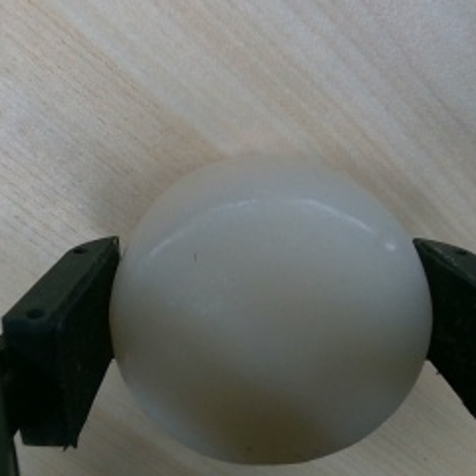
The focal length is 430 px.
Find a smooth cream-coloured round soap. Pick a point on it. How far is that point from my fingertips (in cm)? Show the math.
Where the fingertips would meet: at (261, 262), depth ≈ 11.2 cm
Smooth cream-coloured round soap: at (272, 312), depth ≈ 7.5 cm
Ahead = object depth - fingertip depth = 7.5 - 11.2 = -3.7 cm
Right of the fingertips ≈ -0.1 cm
Down from the fingertips ≈ 0.7 cm
Distance = √(ahead² + right² + down²) = √((-3.7)² + (-0.1)² + 0.7²) = 3.8 cm
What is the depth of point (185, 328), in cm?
7.7
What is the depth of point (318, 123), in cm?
10.7
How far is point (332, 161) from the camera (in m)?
0.110
